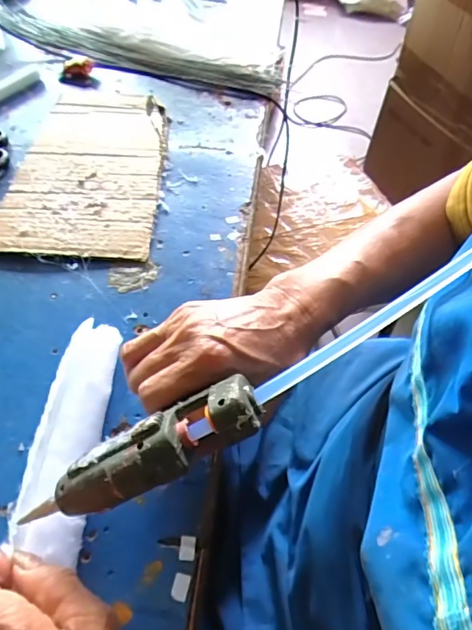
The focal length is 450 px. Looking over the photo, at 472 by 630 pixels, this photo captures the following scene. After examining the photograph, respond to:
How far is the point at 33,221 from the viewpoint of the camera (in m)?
0.41

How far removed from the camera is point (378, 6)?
2.04 meters

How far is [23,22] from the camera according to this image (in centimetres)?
65.2

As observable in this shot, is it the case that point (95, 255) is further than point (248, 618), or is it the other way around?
point (95, 255)

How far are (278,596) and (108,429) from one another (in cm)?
15.3

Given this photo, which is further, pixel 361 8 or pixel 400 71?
pixel 361 8

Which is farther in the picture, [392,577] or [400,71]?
[400,71]

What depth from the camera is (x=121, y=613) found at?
0.771ft

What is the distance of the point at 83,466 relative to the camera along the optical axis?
21.9cm

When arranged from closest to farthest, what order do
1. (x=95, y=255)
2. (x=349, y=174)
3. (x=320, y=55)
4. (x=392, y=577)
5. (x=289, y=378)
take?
1. (x=392, y=577)
2. (x=289, y=378)
3. (x=95, y=255)
4. (x=349, y=174)
5. (x=320, y=55)

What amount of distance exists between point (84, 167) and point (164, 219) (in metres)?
0.11

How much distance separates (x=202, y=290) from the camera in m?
0.37

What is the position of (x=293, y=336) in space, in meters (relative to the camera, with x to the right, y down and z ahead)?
(0.034, 0.013, 0.263)

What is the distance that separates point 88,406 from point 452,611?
216 mm

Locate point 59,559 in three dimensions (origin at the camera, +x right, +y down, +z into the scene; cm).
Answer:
(-9.2, 12.7, 23.6)

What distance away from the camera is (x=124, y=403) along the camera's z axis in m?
0.30

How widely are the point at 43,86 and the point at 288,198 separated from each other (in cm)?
40.7

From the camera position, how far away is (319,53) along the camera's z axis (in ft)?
6.24

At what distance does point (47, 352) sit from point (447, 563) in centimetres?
28.0

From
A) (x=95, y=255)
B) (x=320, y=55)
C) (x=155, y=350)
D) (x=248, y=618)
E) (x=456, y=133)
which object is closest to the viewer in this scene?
(x=155, y=350)

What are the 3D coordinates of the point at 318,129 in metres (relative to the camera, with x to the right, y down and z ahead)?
(0.317, -0.710, 1.704)

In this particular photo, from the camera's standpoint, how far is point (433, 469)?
7.43 inches

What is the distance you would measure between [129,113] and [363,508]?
1.597 ft
